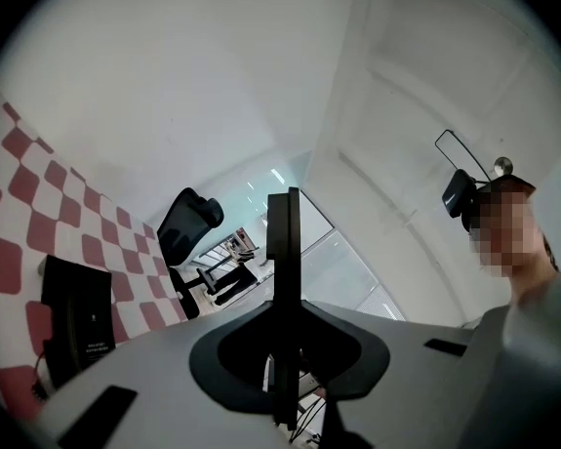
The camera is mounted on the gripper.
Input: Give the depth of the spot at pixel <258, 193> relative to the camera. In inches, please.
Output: Around 69.1 in
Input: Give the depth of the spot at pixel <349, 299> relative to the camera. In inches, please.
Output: Around 68.9 in
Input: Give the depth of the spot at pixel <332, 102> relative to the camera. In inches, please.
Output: Around 48.0 in
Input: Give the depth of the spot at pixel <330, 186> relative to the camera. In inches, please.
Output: Around 90.5 in
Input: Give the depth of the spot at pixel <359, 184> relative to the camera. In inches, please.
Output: Around 89.7 in
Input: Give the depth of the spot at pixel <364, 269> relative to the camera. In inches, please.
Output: Around 74.5 in
